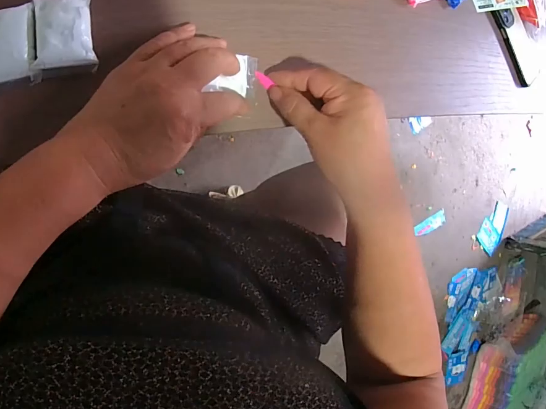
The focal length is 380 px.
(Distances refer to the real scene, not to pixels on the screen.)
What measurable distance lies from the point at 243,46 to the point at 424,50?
23.3cm

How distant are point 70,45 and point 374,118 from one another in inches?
9.33

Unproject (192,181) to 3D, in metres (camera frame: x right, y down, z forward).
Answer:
(-0.206, -0.058, 0.957)

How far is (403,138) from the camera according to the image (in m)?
1.22

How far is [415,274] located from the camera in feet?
1.01

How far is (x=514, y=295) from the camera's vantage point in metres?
1.45

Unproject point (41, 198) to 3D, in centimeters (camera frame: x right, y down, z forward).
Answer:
(-14.9, -0.4, 21.3)

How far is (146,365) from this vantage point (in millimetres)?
187

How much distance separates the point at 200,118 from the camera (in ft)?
0.82

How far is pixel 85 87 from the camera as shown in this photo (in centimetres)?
26.4

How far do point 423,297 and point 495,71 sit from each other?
373mm

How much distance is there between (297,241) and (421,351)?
22.4cm

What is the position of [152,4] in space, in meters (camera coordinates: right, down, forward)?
(-0.096, -0.169, 0.275)

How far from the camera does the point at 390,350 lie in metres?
0.31

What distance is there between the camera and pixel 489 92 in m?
0.46

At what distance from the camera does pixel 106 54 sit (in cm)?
26.5

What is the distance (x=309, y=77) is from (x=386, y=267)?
166 mm

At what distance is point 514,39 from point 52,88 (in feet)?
2.04
